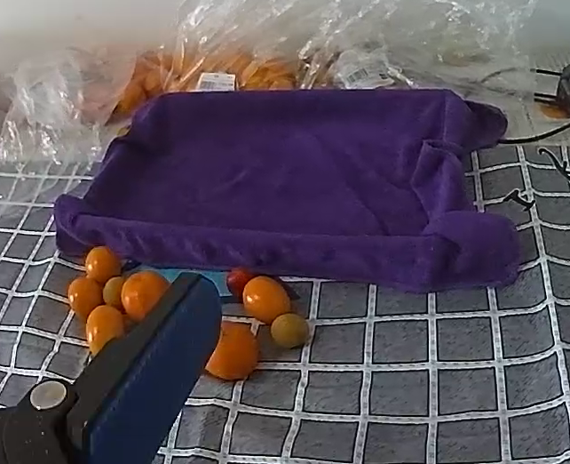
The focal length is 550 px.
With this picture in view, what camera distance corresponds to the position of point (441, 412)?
317mm

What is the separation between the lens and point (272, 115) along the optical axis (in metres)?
0.566

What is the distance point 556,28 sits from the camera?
1.921 ft

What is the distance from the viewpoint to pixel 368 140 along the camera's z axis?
0.520 m

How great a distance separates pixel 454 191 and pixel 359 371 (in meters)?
0.157

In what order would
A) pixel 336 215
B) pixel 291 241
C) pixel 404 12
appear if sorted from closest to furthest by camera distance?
pixel 291 241, pixel 336 215, pixel 404 12

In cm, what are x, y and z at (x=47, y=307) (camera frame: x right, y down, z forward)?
(-21.2, 7.2, 44.9)

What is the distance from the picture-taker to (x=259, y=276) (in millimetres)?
399

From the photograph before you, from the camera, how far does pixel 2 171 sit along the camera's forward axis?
597 millimetres

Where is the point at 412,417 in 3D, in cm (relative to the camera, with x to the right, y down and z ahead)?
(7.1, 11.6, 32.0)

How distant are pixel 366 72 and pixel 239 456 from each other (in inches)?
15.84

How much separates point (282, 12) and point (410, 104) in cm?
20.8

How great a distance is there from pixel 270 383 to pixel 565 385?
18.6 cm

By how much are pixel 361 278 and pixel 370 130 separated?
0.188 meters

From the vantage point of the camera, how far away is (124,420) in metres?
0.086

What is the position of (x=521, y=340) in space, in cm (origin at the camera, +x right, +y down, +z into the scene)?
(14.9, 7.6, 33.2)

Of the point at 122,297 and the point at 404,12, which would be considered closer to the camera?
the point at 122,297

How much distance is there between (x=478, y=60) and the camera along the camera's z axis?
21.91 inches

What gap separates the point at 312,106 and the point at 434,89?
0.416 feet

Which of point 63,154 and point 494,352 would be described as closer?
point 494,352

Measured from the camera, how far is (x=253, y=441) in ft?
1.086

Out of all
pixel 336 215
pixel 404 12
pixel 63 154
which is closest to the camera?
pixel 336 215

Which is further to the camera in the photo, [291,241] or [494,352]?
[291,241]
